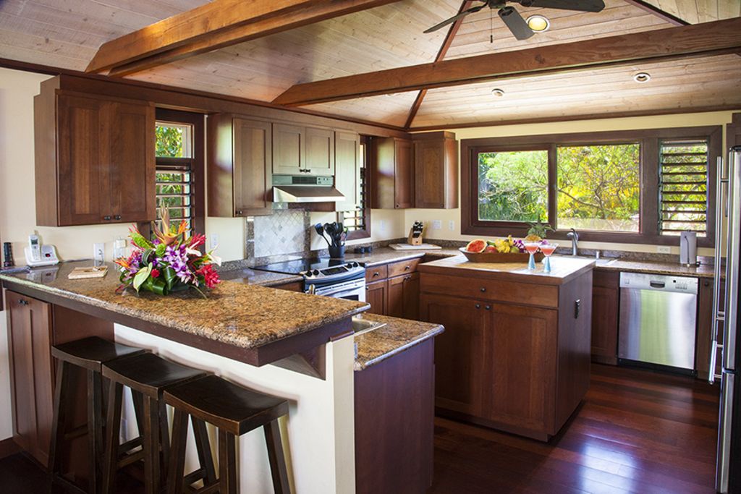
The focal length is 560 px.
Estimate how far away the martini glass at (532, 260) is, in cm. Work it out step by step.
Opposite edges: (532, 242), (532, 270)
True span ≈ 19.0 cm
Span in pixels = 270 - 242 = 28 px
Distance = focal length · true span / span in pixels = 560 · 19.0 / 28 = 380.0 cm
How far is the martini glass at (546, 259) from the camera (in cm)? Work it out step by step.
Opposite edges: (550, 243), (543, 271)
True span ≈ 19.9 cm
Span in pixels = √((550 - 543)² + (271 - 243)²) = 29 px
Distance = focal length · true span / span in pixels = 560 · 19.9 / 29 = 384.3 cm
